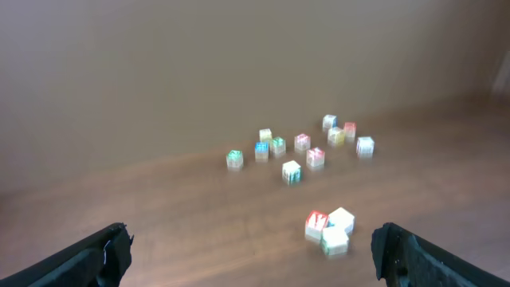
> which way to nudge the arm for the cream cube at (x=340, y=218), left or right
right
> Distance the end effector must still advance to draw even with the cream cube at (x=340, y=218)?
approximately 25.5 centimeters
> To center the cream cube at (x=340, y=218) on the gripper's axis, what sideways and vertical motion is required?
right: 13.7 centimeters, down: 22.2 centimeters
